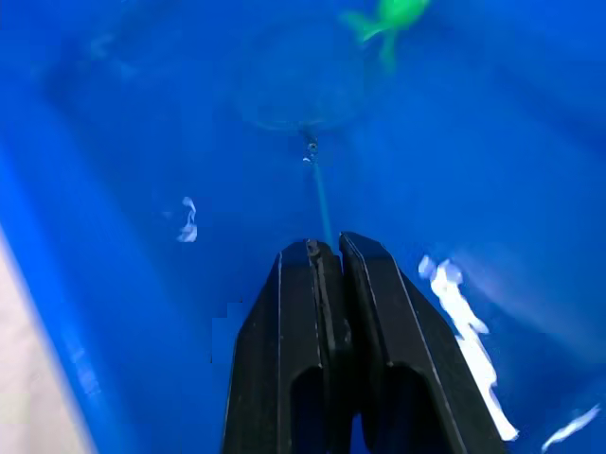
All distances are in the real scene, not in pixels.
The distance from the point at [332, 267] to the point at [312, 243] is 0.010 metres.
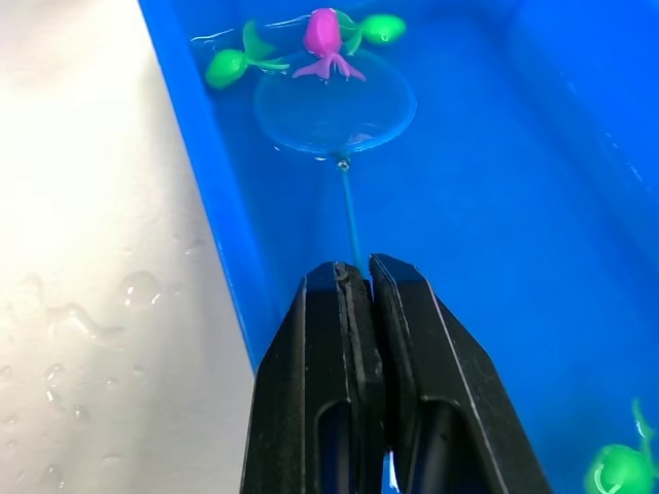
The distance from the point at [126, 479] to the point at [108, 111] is 0.188 metres.
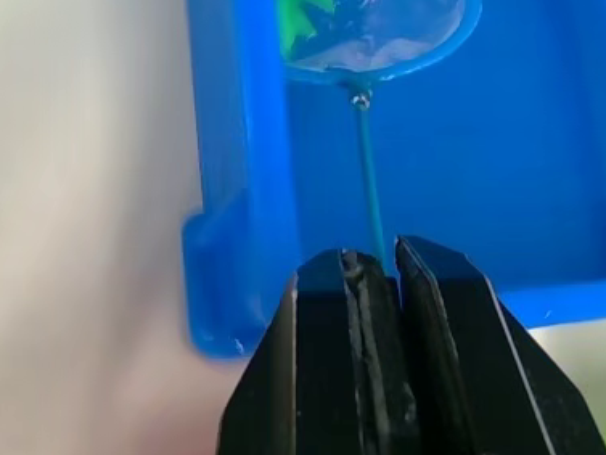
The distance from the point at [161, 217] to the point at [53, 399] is 0.065 metres.
